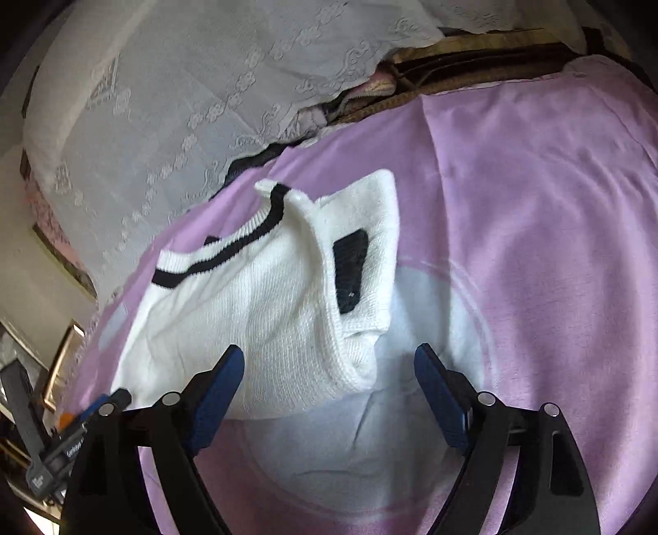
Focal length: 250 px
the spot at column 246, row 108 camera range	0.443 meters
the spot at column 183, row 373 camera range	0.182 meters
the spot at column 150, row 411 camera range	0.060 meters
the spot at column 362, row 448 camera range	0.090 meters
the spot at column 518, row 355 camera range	0.083 meters
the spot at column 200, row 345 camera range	0.184 meters
